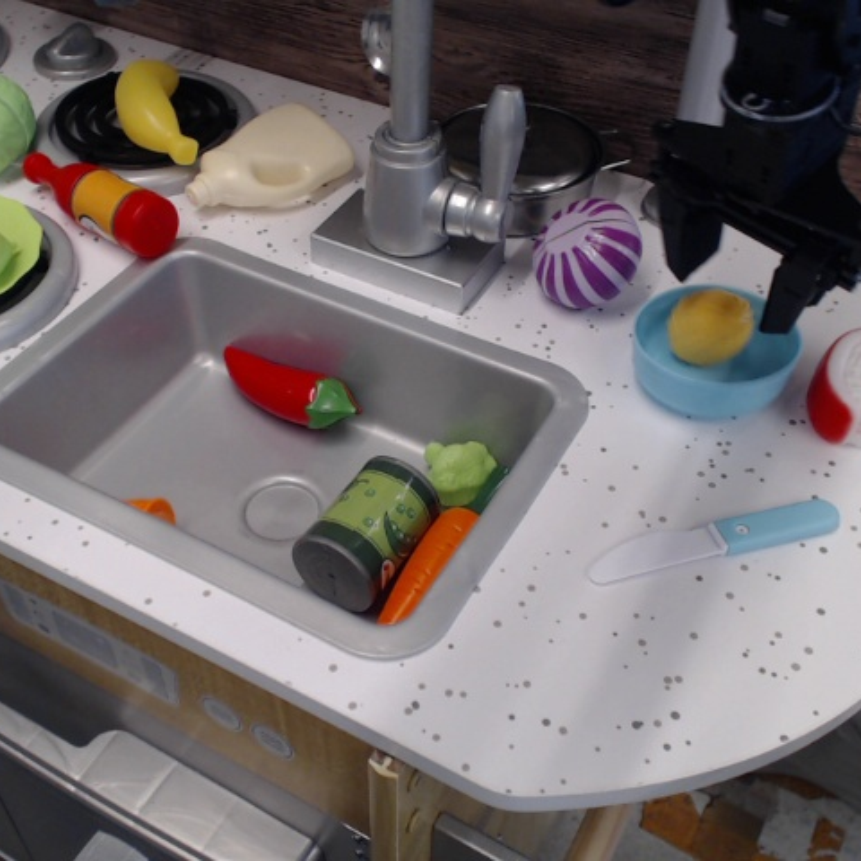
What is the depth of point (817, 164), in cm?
41.8
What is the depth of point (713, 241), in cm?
48.8
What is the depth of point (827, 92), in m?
0.38
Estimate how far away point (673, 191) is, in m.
0.45
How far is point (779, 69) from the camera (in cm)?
36.9
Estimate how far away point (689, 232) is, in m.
0.47
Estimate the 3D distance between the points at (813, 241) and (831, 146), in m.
0.04
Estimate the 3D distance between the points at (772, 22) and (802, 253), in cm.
9.5
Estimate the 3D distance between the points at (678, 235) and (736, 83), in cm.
8.6
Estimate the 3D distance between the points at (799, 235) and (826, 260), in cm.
1.7
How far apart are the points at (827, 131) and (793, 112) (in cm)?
3.8
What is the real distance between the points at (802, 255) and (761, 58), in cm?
8.2
